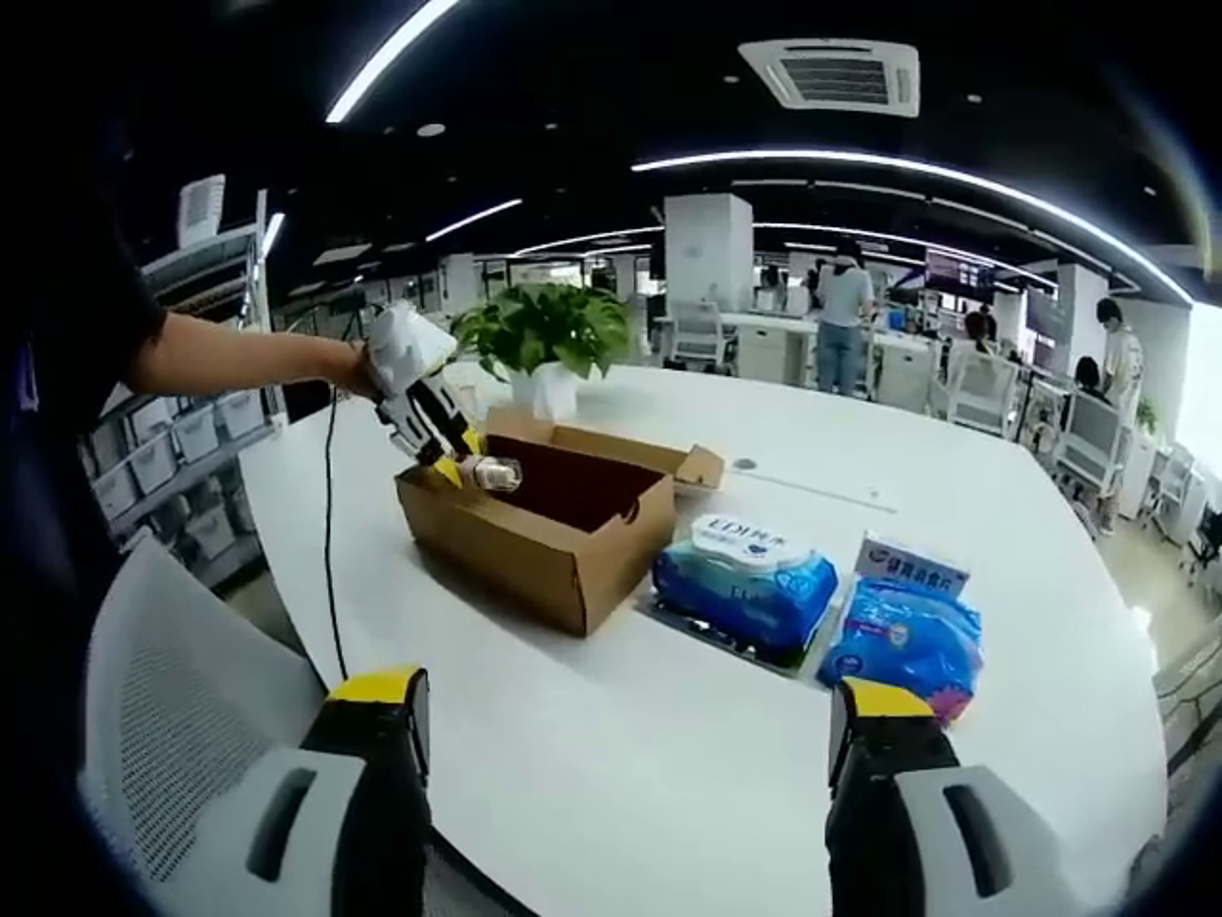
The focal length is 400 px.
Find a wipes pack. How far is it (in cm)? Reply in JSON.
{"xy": [739, 577], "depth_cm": 30.4}
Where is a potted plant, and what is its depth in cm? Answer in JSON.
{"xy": [548, 333], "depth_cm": 73.5}
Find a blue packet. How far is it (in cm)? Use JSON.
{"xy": [905, 635], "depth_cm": 23.1}
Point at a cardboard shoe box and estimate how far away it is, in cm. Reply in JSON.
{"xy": [617, 495], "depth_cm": 44.0}
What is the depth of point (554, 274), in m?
5.257
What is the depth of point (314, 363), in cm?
27.9
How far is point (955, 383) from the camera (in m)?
1.949
